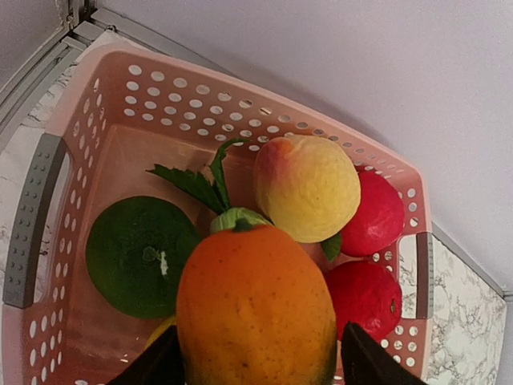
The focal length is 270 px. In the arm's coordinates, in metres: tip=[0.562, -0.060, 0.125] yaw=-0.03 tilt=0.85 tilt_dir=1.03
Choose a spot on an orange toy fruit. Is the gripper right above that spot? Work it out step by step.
Orange toy fruit: at (257, 324)
Spot straight below the gripper: (264, 338)
Error right in the image ~ -0.013 m
Error up in the image ~ 0.011 m
Image right, in the arm's axes = (cos(yaw), sin(yaw)) = (cos(-0.03), sin(-0.03)) = (1.000, -0.030)
Image up, in the arm's axes = (-sin(yaw), cos(yaw)) = (0.030, 1.000)
Move = error right * image right + error up * image up = -0.013 * (1.000, -0.030) + 0.011 * (0.030, 1.000) = (-0.013, 0.011) m
Target = tip + move = (0.562, -0.060) + (-0.013, 0.011) = (0.549, -0.049) m
Length of the move = sqrt((-0.013)**2 + 0.011**2) = 0.017 m
Lined up (within 0.02 m)? 0.017 < 0.02, so yes
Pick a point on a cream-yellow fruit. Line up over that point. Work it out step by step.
Cream-yellow fruit: at (305, 176)
Spot straight below the gripper: (264, 338)
Error right in the image ~ 0.046 m
Error up in the image ~ 0.082 m
Image right, in the arm's axes = (cos(yaw), sin(yaw)) = (cos(-0.03), sin(-0.03)) = (1.000, -0.030)
Image up, in the arm's axes = (-sin(yaw), cos(yaw)) = (0.030, 1.000)
Move = error right * image right + error up * image up = 0.046 * (1.000, -0.030) + 0.082 * (0.030, 1.000) = (0.048, 0.081) m
Target = tip + move = (0.562, -0.060) + (0.048, 0.081) = (0.610, 0.021) m
Length of the move = sqrt(0.048**2 + 0.081**2) = 0.094 m
Lined up before the move (within 0.02 m)? 0.094 >= 0.02, so no
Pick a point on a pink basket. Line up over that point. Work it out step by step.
Pink basket: at (136, 108)
Spot straight below the gripper: (264, 338)
Error right in the image ~ -0.058 m
Error up in the image ~ 0.138 m
Image right, in the arm's axes = (cos(yaw), sin(yaw)) = (cos(-0.03), sin(-0.03)) = (1.000, -0.030)
Image up, in the arm's axes = (-sin(yaw), cos(yaw)) = (0.030, 1.000)
Move = error right * image right + error up * image up = -0.058 * (1.000, -0.030) + 0.138 * (0.030, 1.000) = (-0.054, 0.140) m
Target = tip + move = (0.562, -0.060) + (-0.054, 0.140) = (0.508, 0.080) m
Length of the move = sqrt((-0.054)**2 + 0.140**2) = 0.150 m
Lined up before the move (within 0.02 m)? 0.150 >= 0.02, so no
